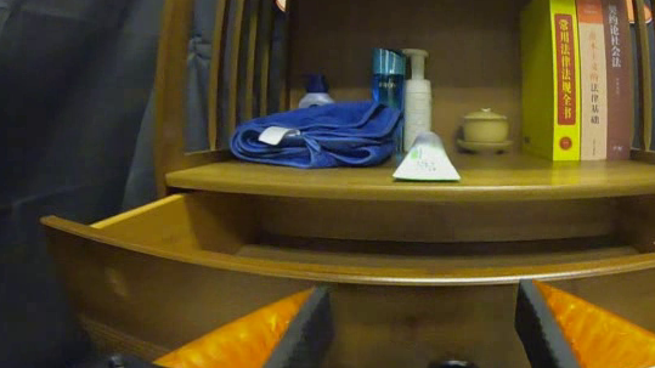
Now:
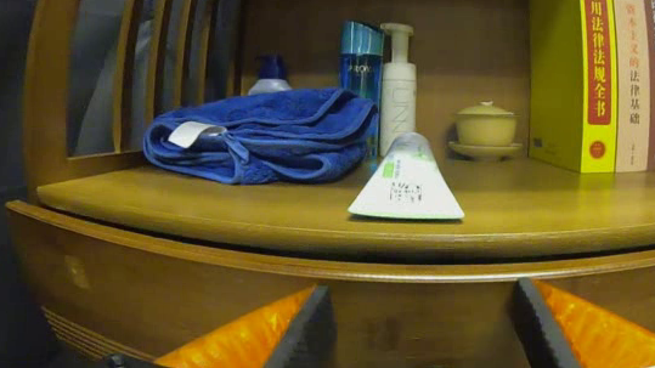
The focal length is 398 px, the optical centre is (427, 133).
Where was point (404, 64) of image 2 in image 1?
[421, 81]
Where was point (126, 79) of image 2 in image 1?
[217, 95]
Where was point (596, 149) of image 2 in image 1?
[564, 143]
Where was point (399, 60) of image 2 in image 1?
[417, 77]
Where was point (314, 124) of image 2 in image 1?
[361, 127]
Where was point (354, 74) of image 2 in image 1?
[383, 89]
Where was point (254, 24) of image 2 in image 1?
[299, 47]
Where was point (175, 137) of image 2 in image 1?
[264, 138]
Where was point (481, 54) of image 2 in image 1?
[483, 70]
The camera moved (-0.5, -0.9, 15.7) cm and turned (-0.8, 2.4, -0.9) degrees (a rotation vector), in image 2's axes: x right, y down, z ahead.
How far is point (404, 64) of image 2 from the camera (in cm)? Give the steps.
In image 1: (421, 81)
Lens distortion: too large to triangulate
Depth ~ 52.9 cm
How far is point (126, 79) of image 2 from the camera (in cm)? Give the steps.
In image 1: (217, 95)
Lens distortion: too large to triangulate
Depth ~ 30.7 cm
